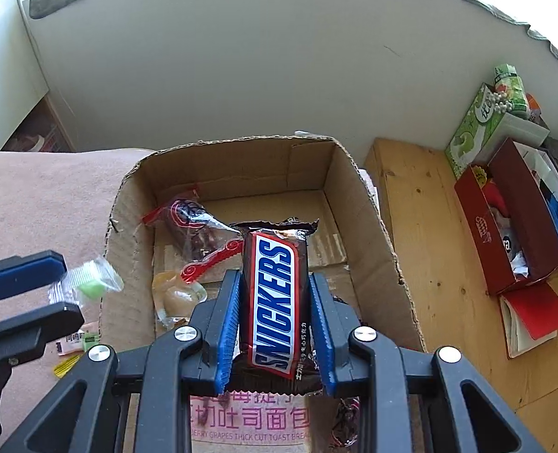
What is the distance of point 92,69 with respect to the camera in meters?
0.534

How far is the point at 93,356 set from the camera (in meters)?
0.062

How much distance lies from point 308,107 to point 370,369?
65.5cm

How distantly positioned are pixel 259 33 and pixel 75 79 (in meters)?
0.520

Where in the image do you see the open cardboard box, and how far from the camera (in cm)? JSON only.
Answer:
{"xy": [381, 249], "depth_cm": 17.6}

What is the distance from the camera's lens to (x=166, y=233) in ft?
0.737

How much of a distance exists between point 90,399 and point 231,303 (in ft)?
0.193

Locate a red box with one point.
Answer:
(521, 216)

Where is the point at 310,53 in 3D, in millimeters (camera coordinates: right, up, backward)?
(68, 357, -515)

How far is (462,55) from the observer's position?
0.449m

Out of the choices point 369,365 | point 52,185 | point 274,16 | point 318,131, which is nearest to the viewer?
point 369,365

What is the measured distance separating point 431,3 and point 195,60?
0.518m

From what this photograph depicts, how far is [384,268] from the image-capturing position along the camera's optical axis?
0.174m

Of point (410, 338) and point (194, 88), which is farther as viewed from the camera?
point (194, 88)

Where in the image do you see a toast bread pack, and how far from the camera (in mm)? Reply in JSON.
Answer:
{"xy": [251, 443], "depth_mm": 122}

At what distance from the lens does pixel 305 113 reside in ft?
2.141

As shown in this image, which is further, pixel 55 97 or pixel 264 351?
pixel 55 97

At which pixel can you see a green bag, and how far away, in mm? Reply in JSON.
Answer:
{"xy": [488, 119], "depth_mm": 489}

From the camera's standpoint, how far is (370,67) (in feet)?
1.729

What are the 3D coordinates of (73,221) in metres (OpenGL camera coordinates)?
(-0.205, 0.002, -0.233)

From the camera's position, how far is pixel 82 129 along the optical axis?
0.715 meters
